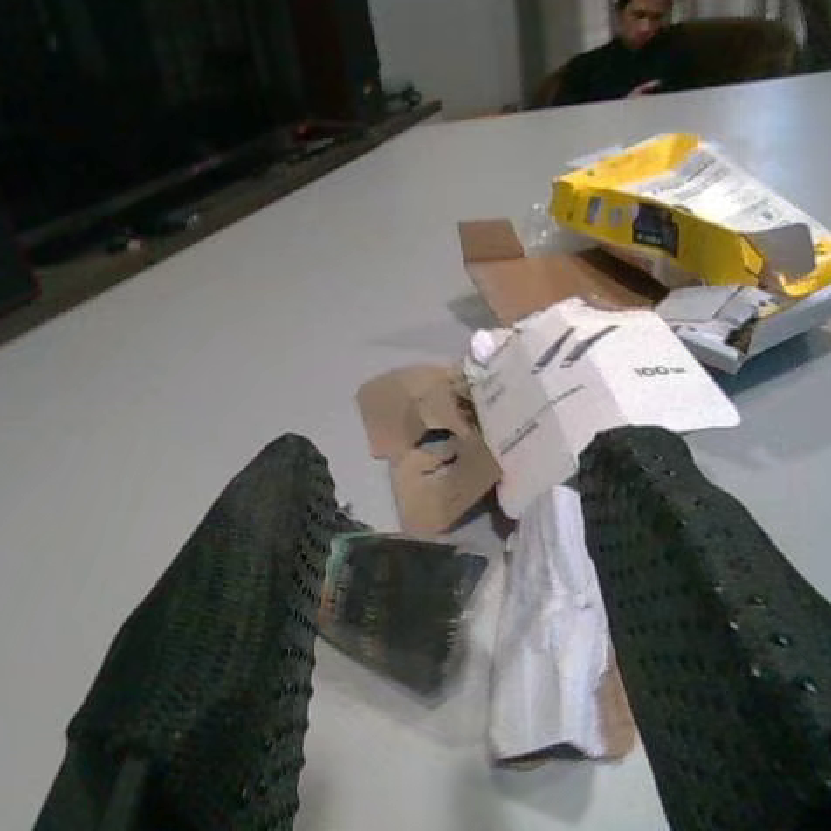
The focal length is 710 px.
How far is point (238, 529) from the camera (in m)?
0.074
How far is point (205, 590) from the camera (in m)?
0.066
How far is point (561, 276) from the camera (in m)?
0.471
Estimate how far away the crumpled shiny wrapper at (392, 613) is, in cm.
23.5
